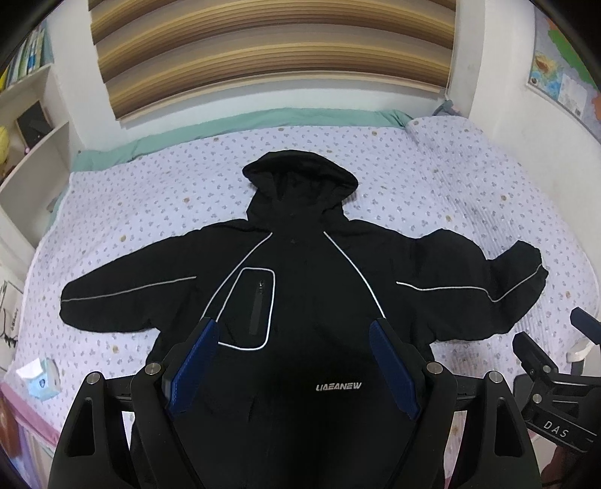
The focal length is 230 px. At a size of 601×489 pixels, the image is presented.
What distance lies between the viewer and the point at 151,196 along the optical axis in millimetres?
576

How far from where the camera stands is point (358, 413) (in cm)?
28.2

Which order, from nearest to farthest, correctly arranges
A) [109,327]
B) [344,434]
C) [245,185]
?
[344,434] < [109,327] < [245,185]

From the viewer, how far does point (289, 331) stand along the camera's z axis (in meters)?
0.36

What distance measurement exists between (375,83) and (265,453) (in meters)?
1.08

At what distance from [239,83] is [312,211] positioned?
0.57m

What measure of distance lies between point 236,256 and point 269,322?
0.15 meters

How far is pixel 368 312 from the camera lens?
0.37m

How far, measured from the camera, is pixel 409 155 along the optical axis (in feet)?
2.07

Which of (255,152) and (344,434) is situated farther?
(255,152)

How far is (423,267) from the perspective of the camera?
397 millimetres

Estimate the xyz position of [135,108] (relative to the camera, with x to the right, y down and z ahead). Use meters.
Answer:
(-0.622, -0.577, 0.583)

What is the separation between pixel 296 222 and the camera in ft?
1.54

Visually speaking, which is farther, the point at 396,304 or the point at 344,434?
the point at 396,304

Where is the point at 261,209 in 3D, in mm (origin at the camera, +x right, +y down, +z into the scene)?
(-75, -103, 486)

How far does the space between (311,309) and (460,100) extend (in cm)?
96.8

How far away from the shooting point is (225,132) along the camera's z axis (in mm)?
711

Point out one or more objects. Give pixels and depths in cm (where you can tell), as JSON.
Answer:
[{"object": "bed", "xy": [470, 181], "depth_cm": 50.1}, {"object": "striped blind", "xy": [274, 49]}, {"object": "chest pocket", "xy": [255, 309], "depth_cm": 37.9}, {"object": "small blue-and-white tissue pack", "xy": [41, 378]}, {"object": "black hooded jacket", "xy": [301, 301], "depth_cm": 38.8}, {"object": "printed logo", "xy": [338, 386], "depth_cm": 30.8}]
